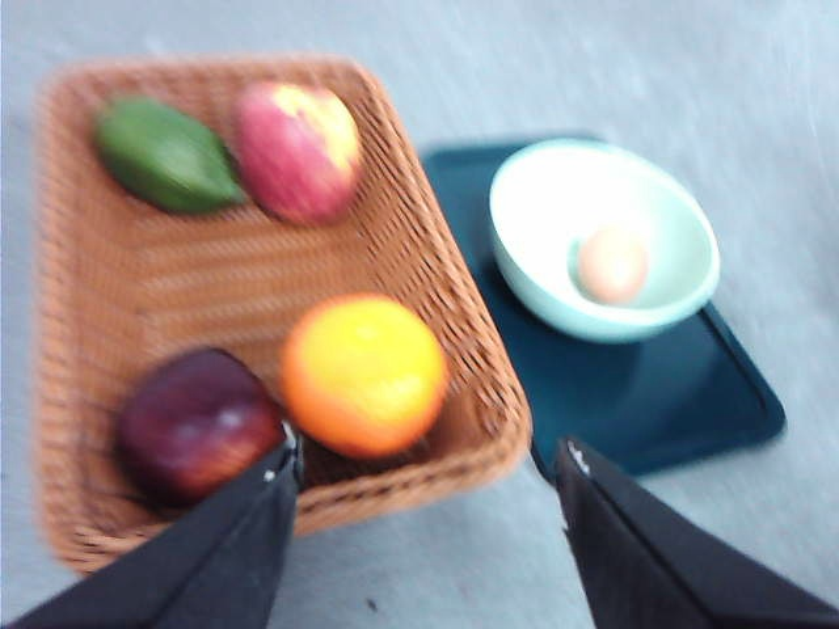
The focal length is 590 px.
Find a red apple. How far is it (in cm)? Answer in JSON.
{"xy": [298, 147], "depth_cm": 32.7}
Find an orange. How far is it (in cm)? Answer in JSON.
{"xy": [362, 363], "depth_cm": 25.8}
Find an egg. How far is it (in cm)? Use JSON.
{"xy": [612, 261], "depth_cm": 39.0}
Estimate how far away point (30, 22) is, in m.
0.47
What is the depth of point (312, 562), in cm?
27.6
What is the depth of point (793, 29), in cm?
69.3
